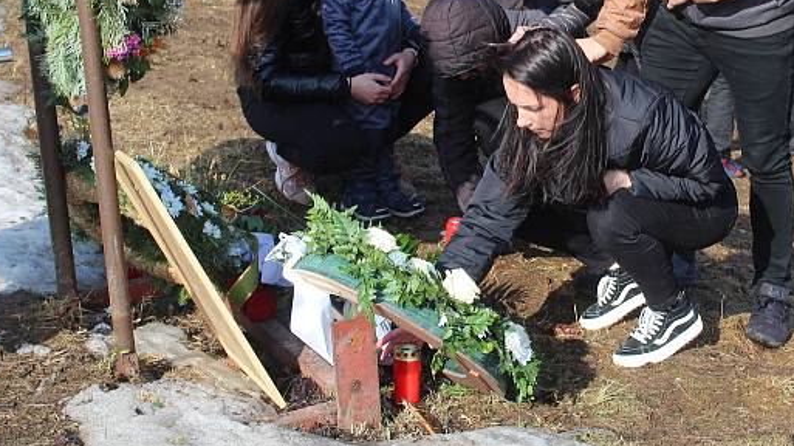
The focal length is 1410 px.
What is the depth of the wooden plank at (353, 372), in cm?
357.6
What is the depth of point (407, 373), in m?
3.764
